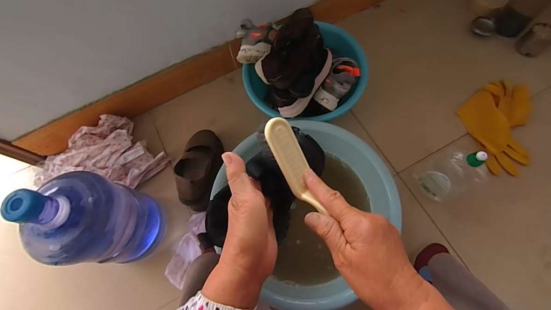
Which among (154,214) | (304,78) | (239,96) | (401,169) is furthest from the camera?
(239,96)

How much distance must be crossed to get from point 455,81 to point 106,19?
50.44 inches

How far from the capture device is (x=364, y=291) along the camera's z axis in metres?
0.25

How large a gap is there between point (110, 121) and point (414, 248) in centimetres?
100.0

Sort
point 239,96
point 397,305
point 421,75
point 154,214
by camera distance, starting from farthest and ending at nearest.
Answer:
1. point 421,75
2. point 239,96
3. point 154,214
4. point 397,305

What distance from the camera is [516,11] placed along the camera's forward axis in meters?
0.98

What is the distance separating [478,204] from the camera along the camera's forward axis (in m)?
0.76

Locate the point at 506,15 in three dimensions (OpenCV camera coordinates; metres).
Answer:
(0.861, -0.520, 0.997)

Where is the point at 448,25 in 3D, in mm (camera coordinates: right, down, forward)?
(690, -514, 1063)

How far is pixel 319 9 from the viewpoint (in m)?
0.95

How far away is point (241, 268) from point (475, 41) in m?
1.27

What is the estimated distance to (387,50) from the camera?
3.778 feet

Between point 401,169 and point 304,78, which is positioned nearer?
point 304,78

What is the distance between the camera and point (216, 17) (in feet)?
2.63

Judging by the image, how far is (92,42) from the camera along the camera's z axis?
729 millimetres

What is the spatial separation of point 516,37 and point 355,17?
23.02 inches

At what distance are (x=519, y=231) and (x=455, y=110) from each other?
397mm

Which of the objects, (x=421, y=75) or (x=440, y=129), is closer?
(x=440, y=129)

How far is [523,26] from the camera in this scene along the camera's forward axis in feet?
3.24

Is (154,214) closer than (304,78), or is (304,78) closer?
(304,78)

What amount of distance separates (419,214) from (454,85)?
670mm

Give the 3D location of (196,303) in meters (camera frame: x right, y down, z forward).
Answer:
(-0.073, 0.137, 0.247)

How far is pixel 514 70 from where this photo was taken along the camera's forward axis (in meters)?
0.99
